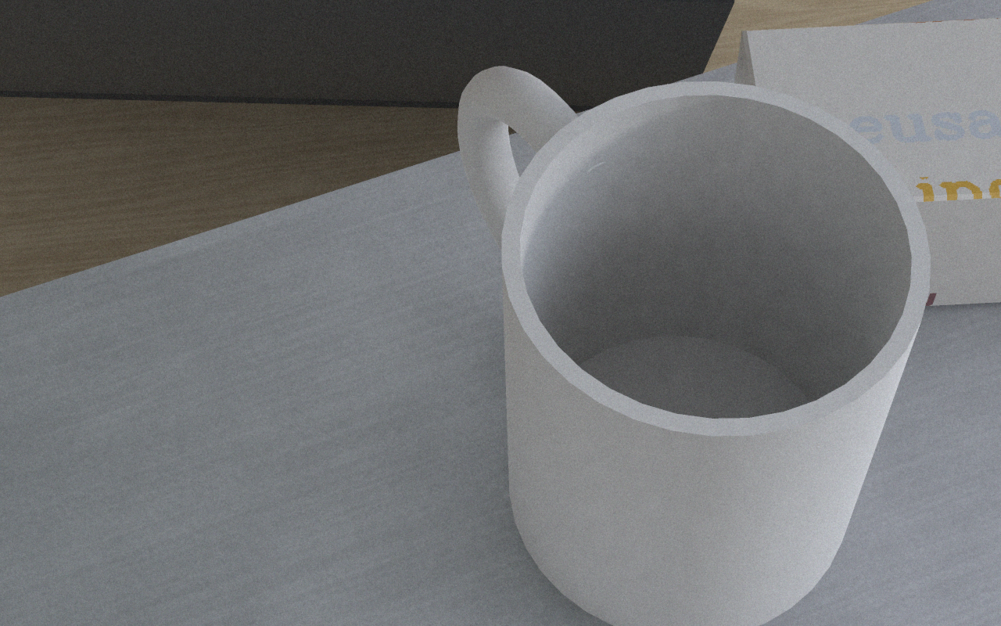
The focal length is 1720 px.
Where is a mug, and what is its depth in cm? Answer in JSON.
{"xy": [694, 314], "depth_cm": 34.9}
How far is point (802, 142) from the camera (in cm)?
29.3
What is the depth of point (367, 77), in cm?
65.0
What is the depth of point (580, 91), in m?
0.666
